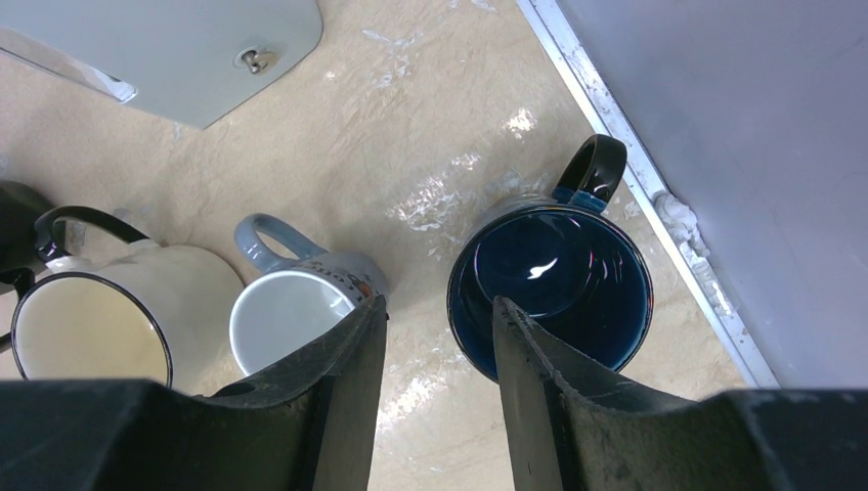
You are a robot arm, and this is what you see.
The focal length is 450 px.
The Euclidean distance from the gripper fingertips to the dark blue mug is 0.144 m.
For the fingers to line up with the black handle at (49, 244), the hand should shift 0.198 m to the left.
The gripper's remaining advance to be level with the black handle at (49, 244) is 0.074 m.
